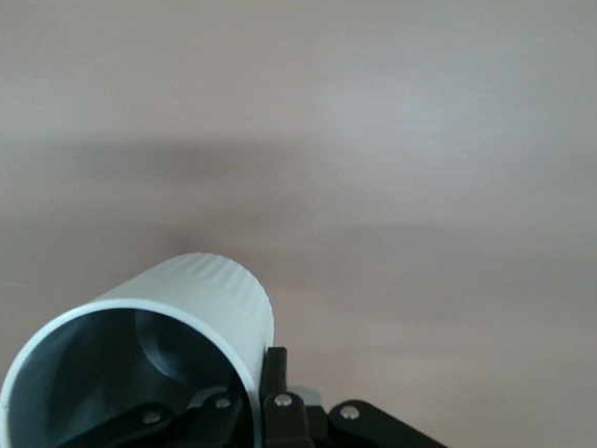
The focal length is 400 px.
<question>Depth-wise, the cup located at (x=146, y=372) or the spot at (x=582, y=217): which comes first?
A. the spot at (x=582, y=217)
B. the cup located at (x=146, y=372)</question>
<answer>B</answer>
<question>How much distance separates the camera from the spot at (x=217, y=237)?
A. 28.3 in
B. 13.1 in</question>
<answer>B</answer>
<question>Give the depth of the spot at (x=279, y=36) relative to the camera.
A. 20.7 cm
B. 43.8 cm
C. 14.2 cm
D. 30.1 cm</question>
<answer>D</answer>
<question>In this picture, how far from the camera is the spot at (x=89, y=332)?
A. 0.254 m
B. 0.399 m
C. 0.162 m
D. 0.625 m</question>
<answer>C</answer>
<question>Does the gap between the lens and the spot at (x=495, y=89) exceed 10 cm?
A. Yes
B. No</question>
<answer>A</answer>
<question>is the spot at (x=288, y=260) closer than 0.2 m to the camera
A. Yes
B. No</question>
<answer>B</answer>
